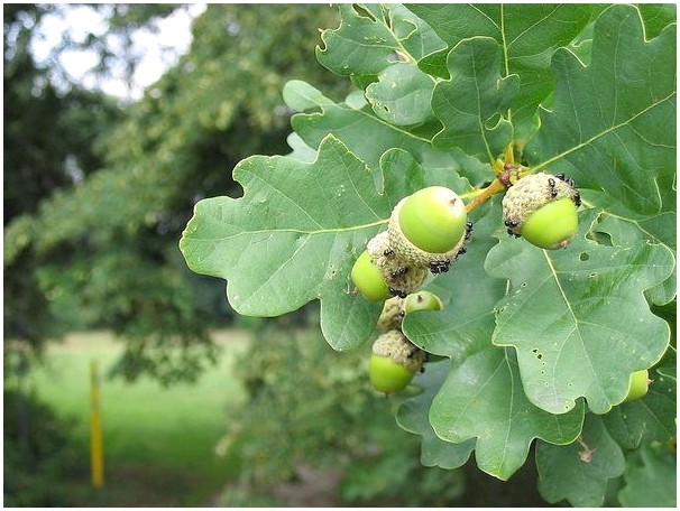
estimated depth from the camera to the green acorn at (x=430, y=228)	0.279 meters
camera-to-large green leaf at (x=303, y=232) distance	0.311 meters
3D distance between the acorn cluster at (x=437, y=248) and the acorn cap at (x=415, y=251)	0.005 meters
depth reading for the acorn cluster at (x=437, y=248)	0.282 meters
